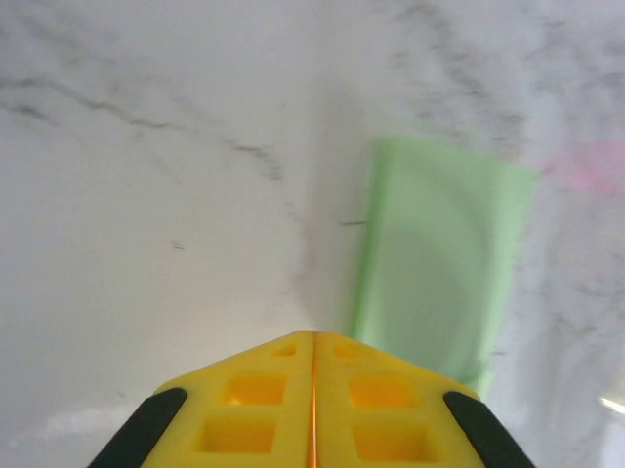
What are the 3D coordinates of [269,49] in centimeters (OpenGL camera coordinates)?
(-1.1, 4.7, -9.8)

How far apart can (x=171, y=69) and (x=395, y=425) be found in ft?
0.279

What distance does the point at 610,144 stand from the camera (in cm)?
22.7

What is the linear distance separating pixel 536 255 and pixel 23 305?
21.8 cm

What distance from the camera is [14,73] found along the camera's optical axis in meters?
0.072

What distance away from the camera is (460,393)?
2.46 inches

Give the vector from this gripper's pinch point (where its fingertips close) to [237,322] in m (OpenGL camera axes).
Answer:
(-0.022, 0.004, -0.014)

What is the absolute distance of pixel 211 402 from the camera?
0.060m

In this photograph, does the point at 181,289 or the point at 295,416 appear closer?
the point at 295,416

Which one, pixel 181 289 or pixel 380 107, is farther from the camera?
pixel 380 107

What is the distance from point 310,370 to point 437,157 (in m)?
0.101

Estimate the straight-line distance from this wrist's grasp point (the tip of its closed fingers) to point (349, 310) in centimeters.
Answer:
3.9

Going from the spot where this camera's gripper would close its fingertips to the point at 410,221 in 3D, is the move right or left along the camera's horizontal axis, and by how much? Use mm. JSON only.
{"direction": "right", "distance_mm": 36}

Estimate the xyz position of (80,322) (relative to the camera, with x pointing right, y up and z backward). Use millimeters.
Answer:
(-53, -21, -86)

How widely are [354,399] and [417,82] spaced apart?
105 millimetres

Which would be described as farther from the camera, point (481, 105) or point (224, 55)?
point (481, 105)

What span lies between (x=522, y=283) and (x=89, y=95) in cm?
20.6

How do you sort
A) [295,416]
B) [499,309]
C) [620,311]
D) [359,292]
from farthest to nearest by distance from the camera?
[620,311] → [499,309] → [359,292] → [295,416]

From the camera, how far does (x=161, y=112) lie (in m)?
0.087

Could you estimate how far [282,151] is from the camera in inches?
4.18

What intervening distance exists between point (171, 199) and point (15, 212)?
31 mm

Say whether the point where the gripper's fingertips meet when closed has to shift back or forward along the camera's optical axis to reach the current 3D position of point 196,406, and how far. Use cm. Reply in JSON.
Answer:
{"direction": "back", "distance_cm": 3.6}

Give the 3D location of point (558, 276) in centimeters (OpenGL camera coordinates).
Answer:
(14.5, -2.6, -22.2)

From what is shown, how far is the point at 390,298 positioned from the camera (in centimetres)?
14.3

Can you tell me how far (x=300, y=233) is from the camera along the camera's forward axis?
115mm

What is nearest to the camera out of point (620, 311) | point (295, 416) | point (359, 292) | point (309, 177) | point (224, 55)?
point (295, 416)

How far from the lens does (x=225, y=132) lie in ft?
0.316
